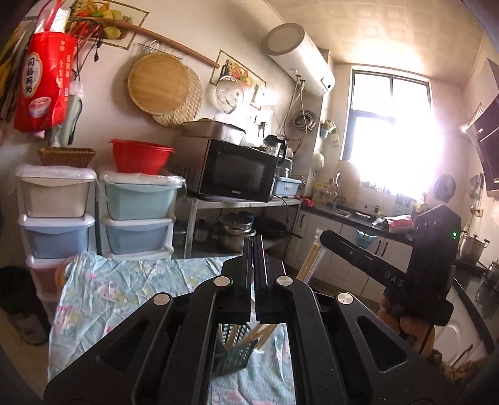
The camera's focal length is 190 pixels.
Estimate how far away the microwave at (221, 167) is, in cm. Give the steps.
True size ≈ 25.0 cm
Edges: (216, 195), (226, 142)
Size in the image = √((226 − 216)² + (195 − 142)²) = 54 px
Distance = focal length × true size / size in the image = 190 × 25.0 / 54 = 88.0 cm
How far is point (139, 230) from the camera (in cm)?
65.0
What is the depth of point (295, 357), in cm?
4.5
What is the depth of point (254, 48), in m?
1.244
